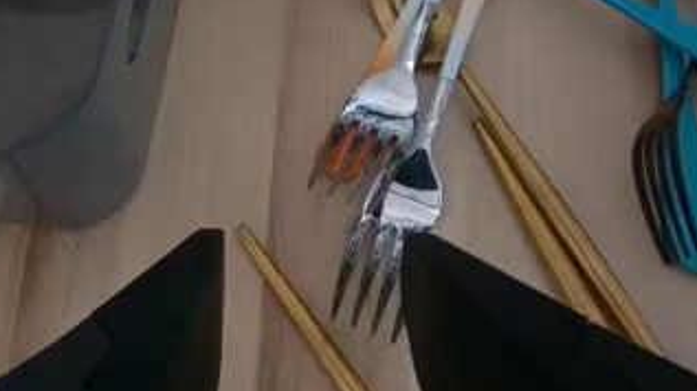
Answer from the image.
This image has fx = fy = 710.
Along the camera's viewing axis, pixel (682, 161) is 10 inches out.
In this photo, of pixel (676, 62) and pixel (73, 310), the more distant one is pixel (676, 62).
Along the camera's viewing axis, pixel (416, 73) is 10 inches out.
